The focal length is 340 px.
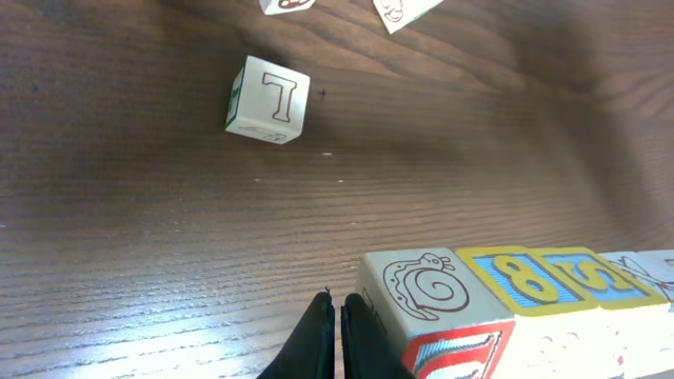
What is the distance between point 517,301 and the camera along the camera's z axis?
0.277 ft

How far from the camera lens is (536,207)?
29.3cm

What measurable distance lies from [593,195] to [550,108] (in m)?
0.107

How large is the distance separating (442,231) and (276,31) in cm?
16.5

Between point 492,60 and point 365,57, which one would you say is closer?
point 365,57

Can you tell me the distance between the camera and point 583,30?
1.113 feet

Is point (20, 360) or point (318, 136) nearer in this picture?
point (20, 360)

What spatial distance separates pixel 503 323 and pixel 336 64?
0.166 m

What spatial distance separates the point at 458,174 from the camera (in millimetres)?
248

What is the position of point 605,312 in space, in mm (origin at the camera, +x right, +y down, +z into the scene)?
(70, 32, 89)

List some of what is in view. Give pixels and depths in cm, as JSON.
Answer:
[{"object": "snail block", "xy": [427, 290], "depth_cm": 8.3}]

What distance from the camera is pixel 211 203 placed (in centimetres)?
16.5

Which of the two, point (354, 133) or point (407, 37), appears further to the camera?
point (407, 37)

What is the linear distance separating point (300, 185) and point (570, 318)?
135 mm

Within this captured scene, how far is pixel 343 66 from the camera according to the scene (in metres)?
0.204

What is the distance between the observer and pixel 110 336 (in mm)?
144

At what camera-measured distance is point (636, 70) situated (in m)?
0.393

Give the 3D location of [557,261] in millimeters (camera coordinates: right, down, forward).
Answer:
(67, 22, 104)
